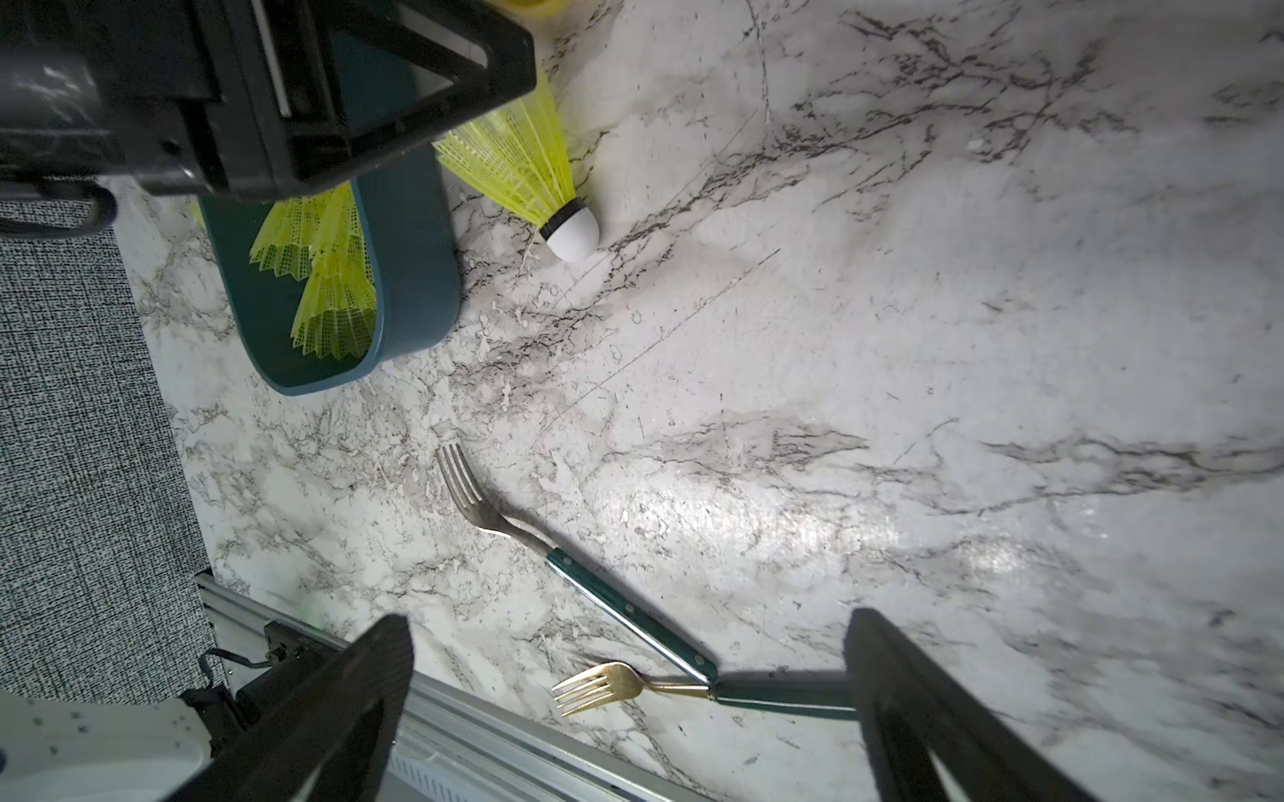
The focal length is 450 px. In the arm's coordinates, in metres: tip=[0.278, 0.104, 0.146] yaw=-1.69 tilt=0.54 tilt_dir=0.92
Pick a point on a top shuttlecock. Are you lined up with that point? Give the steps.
Top shuttlecock: at (505, 152)
Spot straight below the gripper: (761, 449)
Offset right in the picture ≈ -0.103 m
Offset up in the picture ≈ 0.124 m
Picture right, in the arm's axes = (cos(yaw), sin(yaw)) = (cos(-1.69), sin(-1.69)) = (-0.119, -0.993)
Picture up, in the arm's axes = (-sin(yaw), cos(yaw)) = (0.993, -0.119)
Move = offset right × picture right + offset up × picture up = -0.103 × (-0.119, -0.993) + 0.124 × (0.993, -0.119) = (0.135, 0.088) m
Target = tip + move = (0.278, 0.104) + (0.135, 0.088) = (0.413, 0.192) m
Length of the move = √(0.135² + 0.088²) = 0.161 m
Lined up (within 0.02 m)? 0.161 ≥ 0.02, so no
